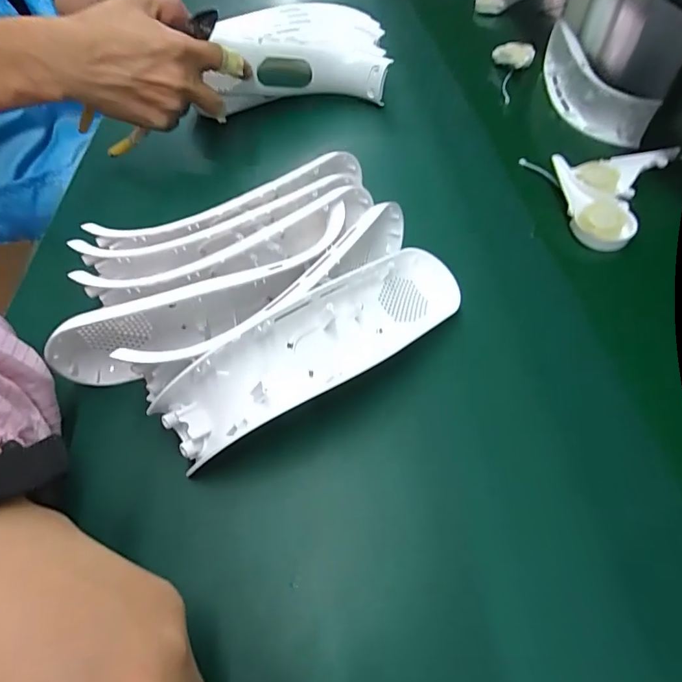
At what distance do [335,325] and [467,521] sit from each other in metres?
0.260

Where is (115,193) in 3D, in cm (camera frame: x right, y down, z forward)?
(-20.8, -13.6, 40.0)

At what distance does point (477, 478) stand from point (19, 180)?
0.707 metres

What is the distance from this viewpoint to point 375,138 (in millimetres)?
441

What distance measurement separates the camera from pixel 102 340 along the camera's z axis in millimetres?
256

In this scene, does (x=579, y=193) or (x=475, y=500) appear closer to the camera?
(x=579, y=193)

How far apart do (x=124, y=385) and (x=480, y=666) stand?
1.153 feet

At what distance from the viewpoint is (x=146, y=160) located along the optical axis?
409mm

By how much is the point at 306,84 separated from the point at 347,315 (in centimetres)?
32.3

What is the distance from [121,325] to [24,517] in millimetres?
137

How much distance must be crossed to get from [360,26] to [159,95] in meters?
0.265

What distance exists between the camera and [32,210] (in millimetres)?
636

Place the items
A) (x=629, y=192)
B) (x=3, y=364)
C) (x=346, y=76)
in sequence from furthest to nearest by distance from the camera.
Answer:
(x=346, y=76), (x=629, y=192), (x=3, y=364)

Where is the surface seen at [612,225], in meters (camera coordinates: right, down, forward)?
(0.205, -0.087, 0.332)

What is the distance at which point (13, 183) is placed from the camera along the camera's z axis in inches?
23.95

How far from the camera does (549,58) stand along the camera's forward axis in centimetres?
52.7

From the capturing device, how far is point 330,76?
0.451 meters

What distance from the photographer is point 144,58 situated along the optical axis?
0.334m

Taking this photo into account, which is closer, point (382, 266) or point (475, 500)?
point (382, 266)

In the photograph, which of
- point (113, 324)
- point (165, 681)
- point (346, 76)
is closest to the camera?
point (165, 681)

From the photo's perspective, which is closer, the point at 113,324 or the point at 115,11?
the point at 113,324

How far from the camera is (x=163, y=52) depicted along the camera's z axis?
0.334m

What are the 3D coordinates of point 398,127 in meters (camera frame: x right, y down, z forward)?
(0.059, -0.221, 0.453)
